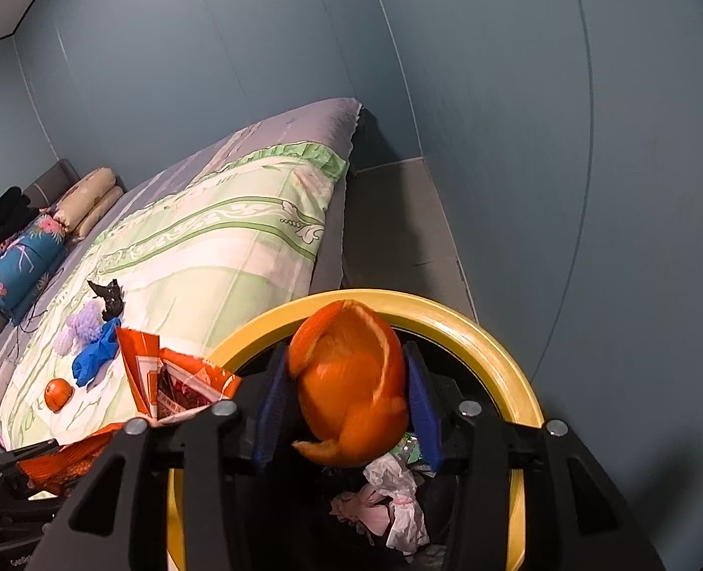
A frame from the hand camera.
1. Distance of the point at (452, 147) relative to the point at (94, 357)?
0.854 m.
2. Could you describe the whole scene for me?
A black gripper is holding a piece of orange peel over an open bin that has crumpled rubbish inside. Behind it is a bed with a pale green and cream patterned cover, with a few small objects and an orange wrapper nearby. The room has plain blue-grey walls.
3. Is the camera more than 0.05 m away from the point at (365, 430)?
Yes.
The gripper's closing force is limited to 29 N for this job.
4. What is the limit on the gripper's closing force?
The closing force is limited to 29 N.
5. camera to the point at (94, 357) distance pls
0.313 m.
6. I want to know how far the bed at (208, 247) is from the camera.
0.425 m.
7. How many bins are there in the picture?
There is one bin.
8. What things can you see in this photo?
I can see a bed, pillows, a bin with some rubbish in it, a piece of orange peel, an orange wrapper, and a few small items lying on the bed.
